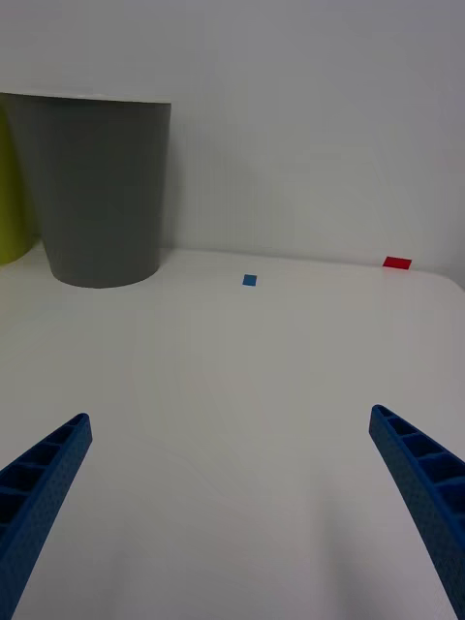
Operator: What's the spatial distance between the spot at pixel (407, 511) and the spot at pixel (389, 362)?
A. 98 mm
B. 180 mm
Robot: B
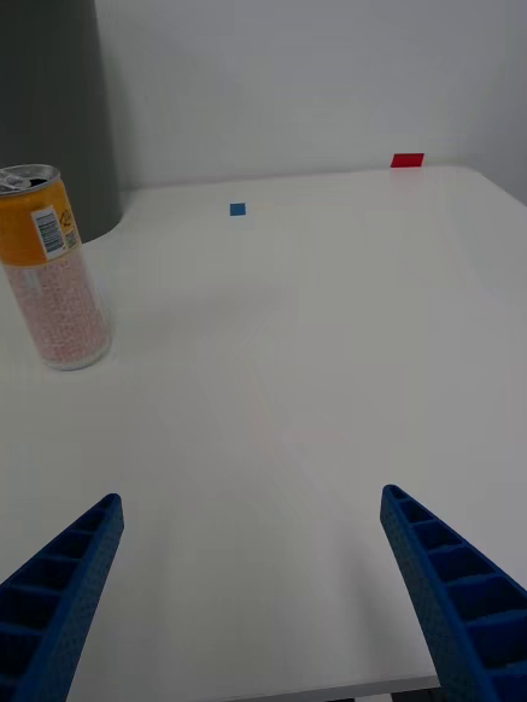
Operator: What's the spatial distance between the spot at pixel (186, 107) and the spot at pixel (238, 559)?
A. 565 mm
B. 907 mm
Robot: A
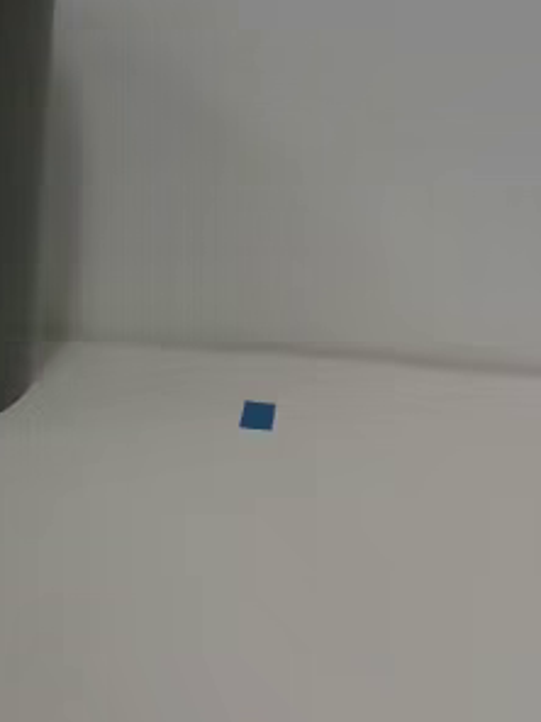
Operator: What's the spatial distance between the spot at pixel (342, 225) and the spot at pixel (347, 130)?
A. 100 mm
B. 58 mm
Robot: B
